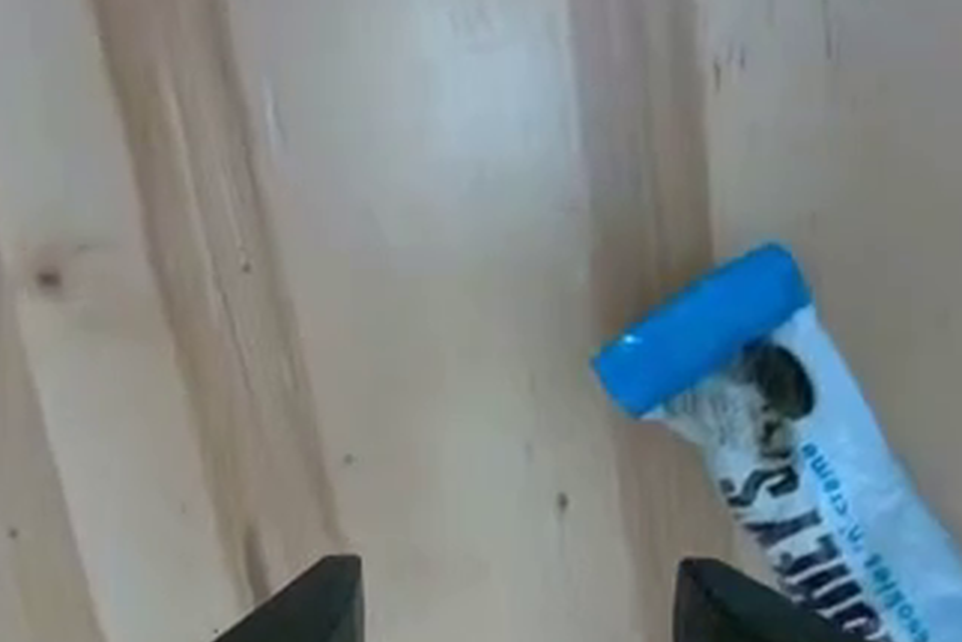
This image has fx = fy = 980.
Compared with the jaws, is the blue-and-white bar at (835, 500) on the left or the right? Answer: Right, that's it.
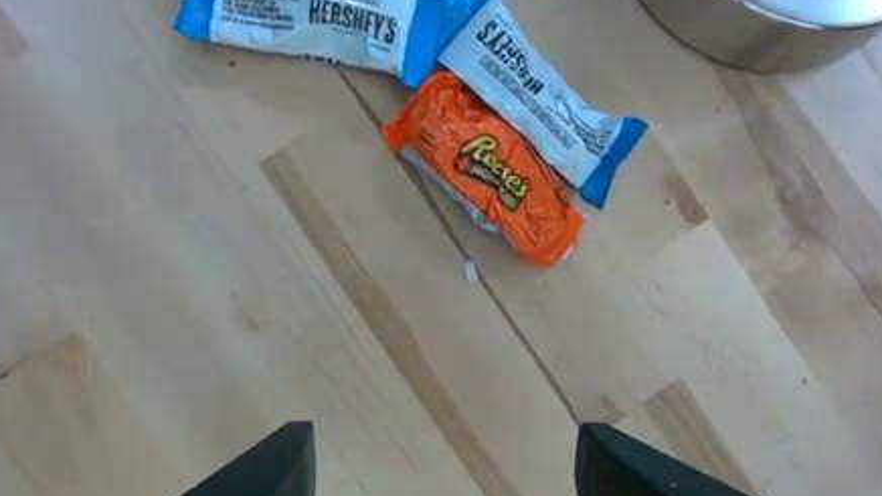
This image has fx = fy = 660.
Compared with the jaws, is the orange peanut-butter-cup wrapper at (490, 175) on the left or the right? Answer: Right, that's it.
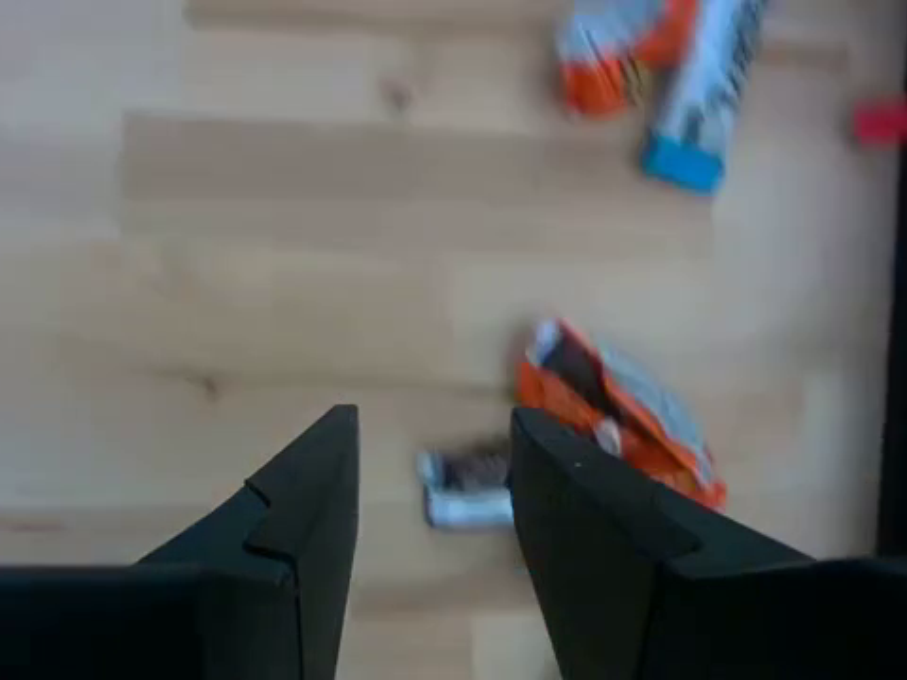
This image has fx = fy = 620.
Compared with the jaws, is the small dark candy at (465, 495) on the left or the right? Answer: Right, that's it.
